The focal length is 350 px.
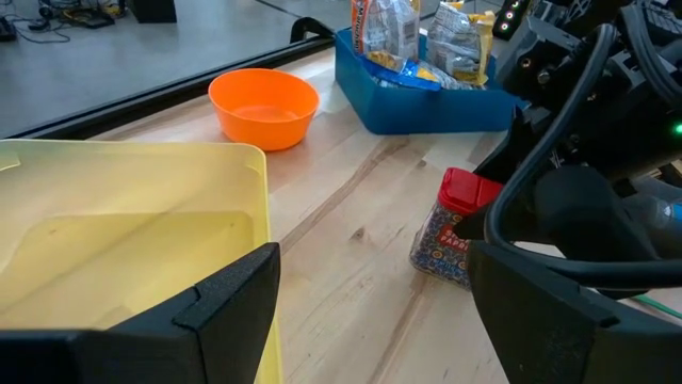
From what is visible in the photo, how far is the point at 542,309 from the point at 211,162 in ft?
0.83

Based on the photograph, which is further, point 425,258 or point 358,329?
point 425,258

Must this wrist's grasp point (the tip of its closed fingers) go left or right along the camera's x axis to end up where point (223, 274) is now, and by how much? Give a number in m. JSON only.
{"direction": "left", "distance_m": 0.038}

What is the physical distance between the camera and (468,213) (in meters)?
0.25

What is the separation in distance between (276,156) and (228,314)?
1.040ft

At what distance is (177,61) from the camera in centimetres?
224.8

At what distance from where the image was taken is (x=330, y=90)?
51.1 centimetres

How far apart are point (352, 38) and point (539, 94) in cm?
38.4

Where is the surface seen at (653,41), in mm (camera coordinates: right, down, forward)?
(158, -79, 175)

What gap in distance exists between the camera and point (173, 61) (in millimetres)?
2239

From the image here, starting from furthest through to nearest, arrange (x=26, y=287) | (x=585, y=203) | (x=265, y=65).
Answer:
1. (x=265, y=65)
2. (x=26, y=287)
3. (x=585, y=203)

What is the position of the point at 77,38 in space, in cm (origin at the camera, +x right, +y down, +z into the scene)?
(-173.3, -101.8, 221.9)

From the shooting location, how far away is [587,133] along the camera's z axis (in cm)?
18.5

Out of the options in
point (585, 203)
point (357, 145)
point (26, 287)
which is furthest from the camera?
point (357, 145)

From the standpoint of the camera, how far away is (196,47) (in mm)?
2444

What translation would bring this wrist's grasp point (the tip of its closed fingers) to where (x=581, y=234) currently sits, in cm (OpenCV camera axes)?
(9.2, -0.3, 3.7)

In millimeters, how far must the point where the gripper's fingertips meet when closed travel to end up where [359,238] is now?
202

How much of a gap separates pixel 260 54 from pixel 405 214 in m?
0.34

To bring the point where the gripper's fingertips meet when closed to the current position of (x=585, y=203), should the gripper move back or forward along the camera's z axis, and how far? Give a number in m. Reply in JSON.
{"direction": "forward", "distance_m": 0.035}

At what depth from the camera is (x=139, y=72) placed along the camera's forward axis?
2062mm

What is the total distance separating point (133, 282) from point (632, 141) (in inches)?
12.56

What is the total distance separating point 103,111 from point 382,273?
0.32m

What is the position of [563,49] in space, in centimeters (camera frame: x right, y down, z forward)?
(10.9, -7.3, 17.0)

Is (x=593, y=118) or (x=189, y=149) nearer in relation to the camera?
(x=593, y=118)

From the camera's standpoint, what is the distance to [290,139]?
0.37m

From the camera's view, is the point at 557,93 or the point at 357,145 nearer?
the point at 557,93

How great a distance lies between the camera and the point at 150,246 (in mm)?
266
